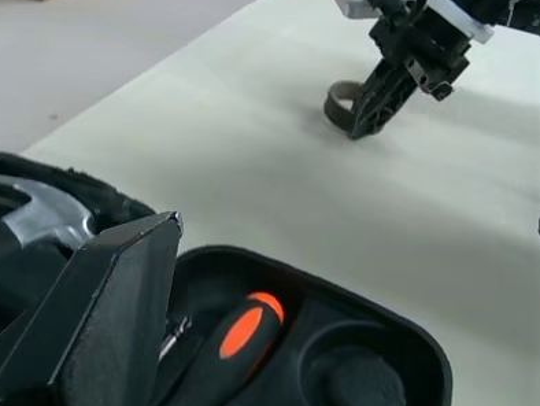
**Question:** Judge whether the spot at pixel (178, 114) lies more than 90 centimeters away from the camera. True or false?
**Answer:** false

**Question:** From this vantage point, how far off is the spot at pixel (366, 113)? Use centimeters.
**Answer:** Close to 38.9 centimeters.

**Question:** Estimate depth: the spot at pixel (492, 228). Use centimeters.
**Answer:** It's about 34.1 centimeters away.

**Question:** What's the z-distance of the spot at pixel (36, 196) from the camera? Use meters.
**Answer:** Roughly 0.285 meters.

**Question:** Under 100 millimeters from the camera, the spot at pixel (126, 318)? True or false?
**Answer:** true

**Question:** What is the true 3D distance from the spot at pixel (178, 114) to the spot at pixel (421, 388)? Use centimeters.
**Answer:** Around 27.0 centimeters, point to point.

